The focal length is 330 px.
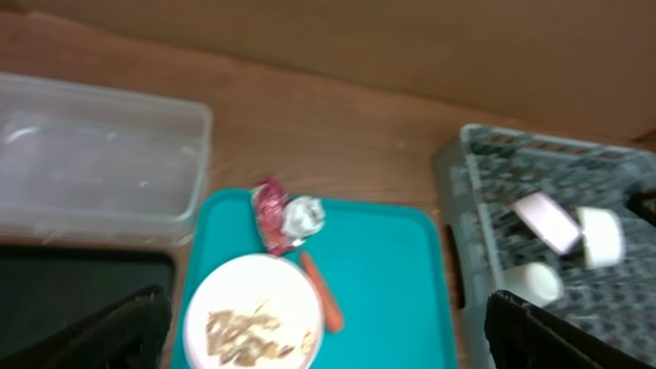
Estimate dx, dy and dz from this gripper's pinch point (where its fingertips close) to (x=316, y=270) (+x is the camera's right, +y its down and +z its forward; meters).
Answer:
(-0.020, 0.100, 0.432)

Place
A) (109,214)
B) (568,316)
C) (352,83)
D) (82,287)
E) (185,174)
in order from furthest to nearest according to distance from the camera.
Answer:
(352,83) → (568,316) → (185,174) → (82,287) → (109,214)

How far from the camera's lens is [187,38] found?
660 mm

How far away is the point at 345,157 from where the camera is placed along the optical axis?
0.650 m

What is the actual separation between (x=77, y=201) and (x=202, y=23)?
1.262 feet

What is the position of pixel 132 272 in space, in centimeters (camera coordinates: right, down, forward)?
(-27.7, 12.2, 46.6)

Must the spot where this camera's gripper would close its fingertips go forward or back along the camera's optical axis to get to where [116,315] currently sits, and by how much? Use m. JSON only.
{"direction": "back", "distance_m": 0.023}

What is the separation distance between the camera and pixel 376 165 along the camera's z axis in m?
0.660

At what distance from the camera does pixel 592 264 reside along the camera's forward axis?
0.576 meters

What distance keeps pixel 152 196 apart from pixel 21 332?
0.735 ft

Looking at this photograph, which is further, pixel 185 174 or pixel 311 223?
pixel 185 174

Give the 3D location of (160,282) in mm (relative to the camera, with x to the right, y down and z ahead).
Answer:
(-240, 137, 470)

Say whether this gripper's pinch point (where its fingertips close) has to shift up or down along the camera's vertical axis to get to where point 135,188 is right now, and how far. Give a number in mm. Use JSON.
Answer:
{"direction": "up", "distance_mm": 30}

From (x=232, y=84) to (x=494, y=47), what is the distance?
525mm

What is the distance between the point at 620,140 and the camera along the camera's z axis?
0.899m

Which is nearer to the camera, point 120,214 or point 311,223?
point 120,214

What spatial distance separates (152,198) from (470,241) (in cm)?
52.6

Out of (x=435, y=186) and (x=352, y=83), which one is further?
(x=352, y=83)

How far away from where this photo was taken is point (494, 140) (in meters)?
0.667

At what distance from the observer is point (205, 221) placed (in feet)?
1.709

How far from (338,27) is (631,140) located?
0.869 metres

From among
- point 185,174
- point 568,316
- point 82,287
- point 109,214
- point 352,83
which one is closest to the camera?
point 109,214

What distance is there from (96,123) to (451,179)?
61.9cm

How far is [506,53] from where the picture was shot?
666 mm

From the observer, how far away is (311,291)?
499 mm

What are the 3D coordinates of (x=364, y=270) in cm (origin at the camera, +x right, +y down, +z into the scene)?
(5.8, 14.1, 55.5)

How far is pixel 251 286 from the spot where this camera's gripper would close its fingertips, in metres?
0.426
